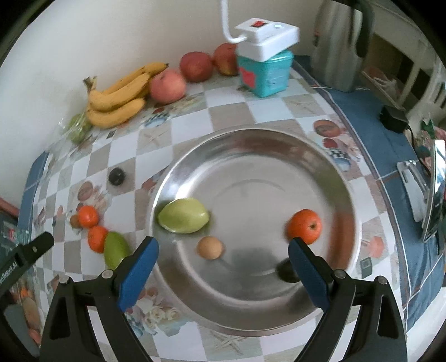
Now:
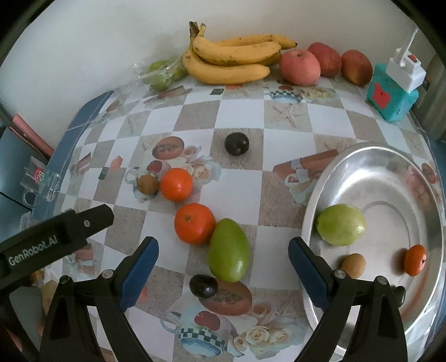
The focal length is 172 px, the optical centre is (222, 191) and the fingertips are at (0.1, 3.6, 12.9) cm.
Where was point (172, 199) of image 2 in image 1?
[88, 227]
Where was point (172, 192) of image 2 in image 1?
[86, 222]
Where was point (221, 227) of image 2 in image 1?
[107, 237]
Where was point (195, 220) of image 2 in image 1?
[94, 236]
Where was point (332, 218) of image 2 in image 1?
[166, 214]
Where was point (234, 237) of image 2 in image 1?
[115, 242]
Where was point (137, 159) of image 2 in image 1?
[70, 204]
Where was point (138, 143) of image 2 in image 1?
[69, 192]
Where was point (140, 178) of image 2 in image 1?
[71, 218]
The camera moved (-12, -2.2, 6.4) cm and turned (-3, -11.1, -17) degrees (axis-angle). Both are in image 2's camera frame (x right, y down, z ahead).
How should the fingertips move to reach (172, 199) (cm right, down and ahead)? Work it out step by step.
Match in image 1: (88, 227)
Lens distortion: too large to triangulate
Estimated depth ≈ 17.5 cm
Right of the camera = (x - centre x) * depth / focal length = (172 - 222) * 17.5 / 172 = -5.1 cm
Down from the camera = (y - centre y) * depth / focal length = (199 - 191) * 17.5 / 172 = 0.8 cm
Offset = (right, down, depth) - fingertips = (-5.1, 0.8, 17.5) - (0.1, 3.6, 12.9) = (-5.2, -2.8, 4.6) cm
Would the fingertips close on that exact spot? no
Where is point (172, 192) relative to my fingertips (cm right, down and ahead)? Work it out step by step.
Match in image 1: (86, 222)
Lens distortion: too large to triangulate
Estimated depth ≈ 17.0 cm
Right of the camera = (x - centre x) * depth / focal length = (172 - 222) * 17.0 / 172 = -4.9 cm
Down from the camera = (y - centre y) * depth / focal length = (192 - 191) * 17.0 / 172 = 0.1 cm
Offset = (right, down, depth) - fingertips = (-4.9, 0.1, 17.0) - (0.1, 3.6, 12.9) = (-5.0, -3.5, 4.1) cm
Would the fingertips close on that exact spot? no
